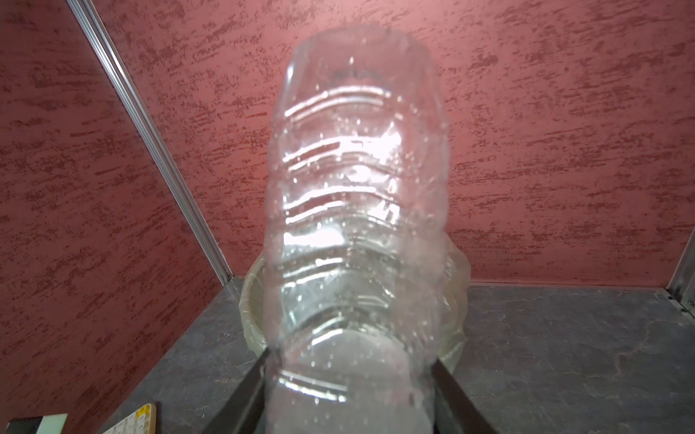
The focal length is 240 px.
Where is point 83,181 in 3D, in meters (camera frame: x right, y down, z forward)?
(-0.607, -0.065, 0.569)

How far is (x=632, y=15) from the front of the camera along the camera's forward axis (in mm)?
349

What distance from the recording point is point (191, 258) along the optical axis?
803 millimetres

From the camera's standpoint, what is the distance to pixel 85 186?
572 mm

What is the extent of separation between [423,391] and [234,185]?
0.74 metres

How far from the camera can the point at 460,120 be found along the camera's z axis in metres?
0.47

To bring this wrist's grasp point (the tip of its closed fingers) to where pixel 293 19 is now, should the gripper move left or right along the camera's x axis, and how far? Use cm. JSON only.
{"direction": "left", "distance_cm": 9.5}

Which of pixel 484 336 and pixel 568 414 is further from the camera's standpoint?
pixel 484 336

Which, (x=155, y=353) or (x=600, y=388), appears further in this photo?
(x=155, y=353)

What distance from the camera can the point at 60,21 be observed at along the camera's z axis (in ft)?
1.80

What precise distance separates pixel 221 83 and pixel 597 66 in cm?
71.4

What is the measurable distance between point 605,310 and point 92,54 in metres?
1.26

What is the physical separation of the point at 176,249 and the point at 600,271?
1.10m

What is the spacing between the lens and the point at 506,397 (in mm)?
400

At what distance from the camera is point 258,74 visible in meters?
0.54

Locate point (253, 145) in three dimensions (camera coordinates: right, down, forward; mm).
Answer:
(-231, -156, 627)

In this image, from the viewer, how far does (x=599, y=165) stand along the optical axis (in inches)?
17.41

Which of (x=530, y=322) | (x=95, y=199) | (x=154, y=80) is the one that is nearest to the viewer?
(x=530, y=322)

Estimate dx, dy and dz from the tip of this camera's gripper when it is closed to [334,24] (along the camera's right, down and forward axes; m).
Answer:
(-0.015, -0.372, 0.354)

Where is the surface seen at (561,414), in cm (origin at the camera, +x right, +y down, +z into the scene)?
(32.9, 28.8, 36.7)

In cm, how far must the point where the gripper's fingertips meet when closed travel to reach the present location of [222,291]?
85.1

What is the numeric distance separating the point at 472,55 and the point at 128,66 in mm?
811

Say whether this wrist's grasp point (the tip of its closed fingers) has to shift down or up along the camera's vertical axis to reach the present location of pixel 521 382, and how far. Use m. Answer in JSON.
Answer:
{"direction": "down", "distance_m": 0.222}

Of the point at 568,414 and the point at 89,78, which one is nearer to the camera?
the point at 568,414

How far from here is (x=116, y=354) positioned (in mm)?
604

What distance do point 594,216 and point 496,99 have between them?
0.993 feet

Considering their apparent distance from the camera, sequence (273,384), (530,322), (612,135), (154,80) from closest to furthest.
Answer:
(273,384) → (612,135) → (530,322) → (154,80)
